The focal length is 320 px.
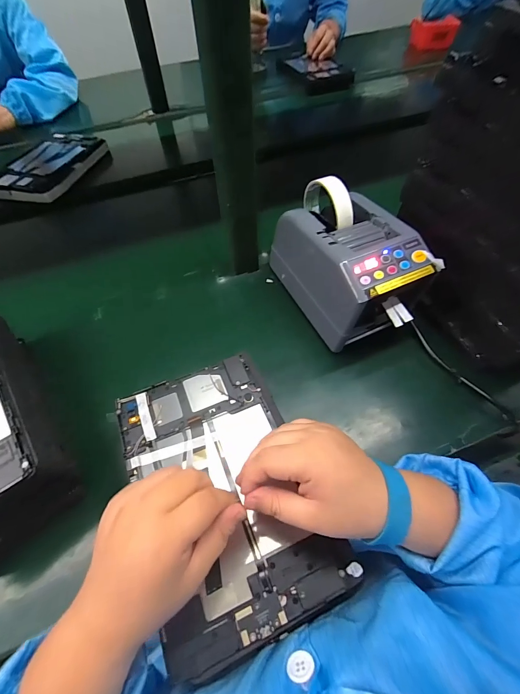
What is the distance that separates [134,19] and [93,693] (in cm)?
114.3

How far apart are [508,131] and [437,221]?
0.105 metres

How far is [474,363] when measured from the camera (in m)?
0.416

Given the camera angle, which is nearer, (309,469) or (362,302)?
(309,469)

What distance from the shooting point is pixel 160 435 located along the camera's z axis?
325 mm

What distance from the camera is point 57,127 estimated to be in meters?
0.952

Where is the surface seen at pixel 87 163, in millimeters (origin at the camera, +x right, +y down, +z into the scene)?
(-391, -415, 720)

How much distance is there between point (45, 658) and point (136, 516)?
0.104m

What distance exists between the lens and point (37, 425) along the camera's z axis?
31.3cm

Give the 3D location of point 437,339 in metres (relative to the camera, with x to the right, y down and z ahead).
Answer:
(0.248, -0.010, 0.445)

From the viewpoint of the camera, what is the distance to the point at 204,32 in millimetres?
287

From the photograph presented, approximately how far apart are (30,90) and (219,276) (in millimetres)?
846

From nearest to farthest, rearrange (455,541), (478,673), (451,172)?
(478,673) → (455,541) → (451,172)

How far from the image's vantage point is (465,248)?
14.61 inches

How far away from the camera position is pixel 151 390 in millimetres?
351

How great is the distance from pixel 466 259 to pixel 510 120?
0.439 ft

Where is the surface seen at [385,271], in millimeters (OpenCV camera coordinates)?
(133, -80, 337)

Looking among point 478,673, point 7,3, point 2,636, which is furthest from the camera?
point 7,3

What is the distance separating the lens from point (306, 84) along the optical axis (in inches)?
37.47

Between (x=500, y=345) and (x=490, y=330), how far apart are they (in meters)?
0.021

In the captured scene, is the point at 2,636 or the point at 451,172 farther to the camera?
the point at 451,172

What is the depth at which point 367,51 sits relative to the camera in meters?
1.654

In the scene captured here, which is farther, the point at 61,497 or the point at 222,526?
the point at 61,497
